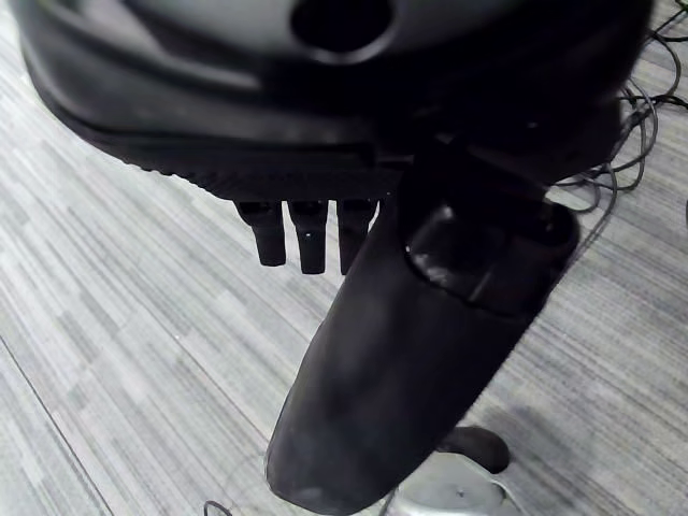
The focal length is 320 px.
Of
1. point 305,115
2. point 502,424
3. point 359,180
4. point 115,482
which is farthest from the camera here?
point 115,482

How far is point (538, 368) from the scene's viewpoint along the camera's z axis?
0.556 metres

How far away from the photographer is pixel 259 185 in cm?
8.1

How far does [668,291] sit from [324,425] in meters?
0.699

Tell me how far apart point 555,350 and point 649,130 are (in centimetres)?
45.4

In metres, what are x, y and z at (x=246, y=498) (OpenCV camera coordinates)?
(-0.227, 0.458, 0.659)

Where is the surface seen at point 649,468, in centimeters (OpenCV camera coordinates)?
(44.9, 30.3, 49.4)

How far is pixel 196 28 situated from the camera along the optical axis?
42 millimetres

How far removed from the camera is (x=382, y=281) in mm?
61

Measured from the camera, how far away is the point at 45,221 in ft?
3.325

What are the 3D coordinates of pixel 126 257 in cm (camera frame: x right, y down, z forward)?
(-64.1, -3.9, 90.0)

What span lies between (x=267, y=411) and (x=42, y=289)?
0.808 meters

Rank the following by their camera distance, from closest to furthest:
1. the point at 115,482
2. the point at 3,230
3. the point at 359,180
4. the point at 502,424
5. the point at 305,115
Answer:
the point at 305,115
the point at 359,180
the point at 502,424
the point at 115,482
the point at 3,230

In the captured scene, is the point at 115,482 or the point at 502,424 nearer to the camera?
the point at 502,424

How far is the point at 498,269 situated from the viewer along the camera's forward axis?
0.045 m

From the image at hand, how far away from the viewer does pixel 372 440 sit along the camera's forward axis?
74 millimetres

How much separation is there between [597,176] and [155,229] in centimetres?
105.1

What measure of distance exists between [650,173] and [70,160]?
156.1cm

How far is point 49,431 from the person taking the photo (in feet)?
2.678

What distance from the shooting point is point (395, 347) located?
0.201ft

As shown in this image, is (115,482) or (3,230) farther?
(3,230)

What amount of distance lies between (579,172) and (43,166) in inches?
60.76

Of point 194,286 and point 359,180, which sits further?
point 194,286
